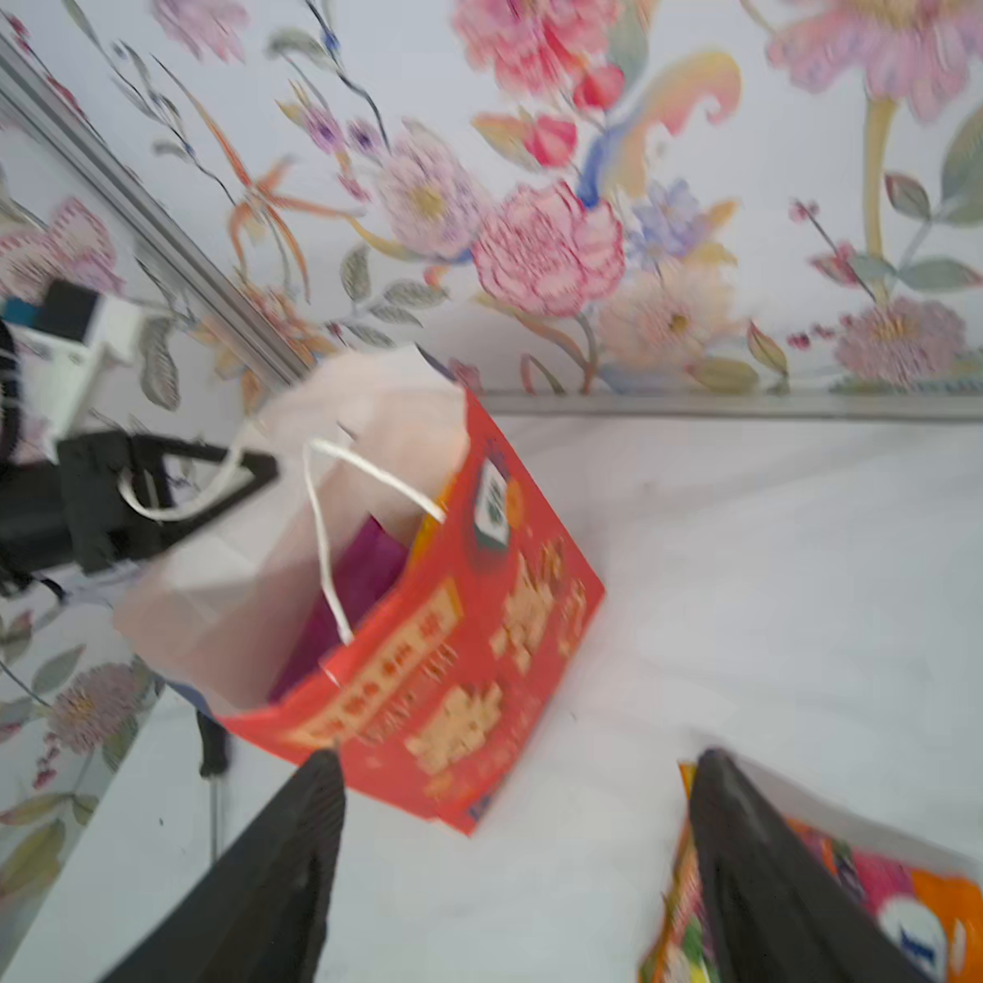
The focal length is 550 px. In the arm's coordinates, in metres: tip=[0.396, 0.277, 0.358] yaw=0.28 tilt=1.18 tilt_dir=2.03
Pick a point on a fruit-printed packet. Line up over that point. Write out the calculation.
Fruit-printed packet: pixel (912, 885)
Spot straight below the gripper: (724, 889)
Offset right in the picture ≈ 0.099 m
Offset up in the picture ≈ -0.002 m
Picture right, in the arm's axes = (cos(yaw), sin(yaw)) = (cos(0.28), sin(0.28)) = (0.961, 0.276)
Picture up, in the arm's axes = (-sin(yaw), cos(yaw)) = (-0.276, 0.961)
Move = offset right × picture right + offset up × picture up = 0.099 × (0.961, 0.276) + (-0.002) × (-0.276, 0.961) = (0.096, 0.025) m
Target = tip + move = (0.396, 0.277) + (0.096, 0.025) = (0.492, 0.302) m
Length of the move = √(0.096² + 0.025²) = 0.099 m
Lined up before moving (within 0.02 m)? 0.099 ≥ 0.02, so no
